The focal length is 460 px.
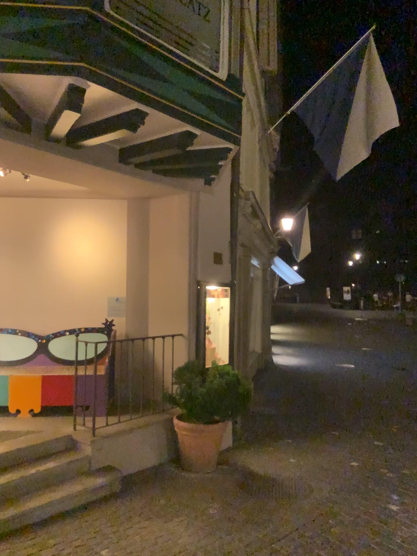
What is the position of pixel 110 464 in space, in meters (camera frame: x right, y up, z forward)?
(-0.89, -1.77, 4.25)

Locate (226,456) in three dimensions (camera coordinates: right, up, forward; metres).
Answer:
(0.19, -1.92, 4.83)

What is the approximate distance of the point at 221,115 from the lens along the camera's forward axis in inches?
162

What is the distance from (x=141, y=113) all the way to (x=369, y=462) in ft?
13.5

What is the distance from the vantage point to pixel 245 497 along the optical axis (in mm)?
3934

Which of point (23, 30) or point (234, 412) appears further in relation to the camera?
point (234, 412)

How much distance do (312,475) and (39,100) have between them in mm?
4031

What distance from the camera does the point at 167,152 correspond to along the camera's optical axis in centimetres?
416

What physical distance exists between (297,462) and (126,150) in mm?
3505

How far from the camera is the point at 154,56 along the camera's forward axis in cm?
344

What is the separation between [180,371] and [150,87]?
272cm

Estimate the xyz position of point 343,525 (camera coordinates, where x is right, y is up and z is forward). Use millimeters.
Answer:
(1031, -1929, 3525)

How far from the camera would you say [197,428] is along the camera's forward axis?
178 inches

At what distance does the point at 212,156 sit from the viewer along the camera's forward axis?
14.6ft

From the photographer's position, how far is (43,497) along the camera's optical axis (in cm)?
357

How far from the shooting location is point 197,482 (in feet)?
13.8

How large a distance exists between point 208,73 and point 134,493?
142 inches

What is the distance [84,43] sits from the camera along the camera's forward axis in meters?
3.02

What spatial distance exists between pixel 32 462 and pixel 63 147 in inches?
103
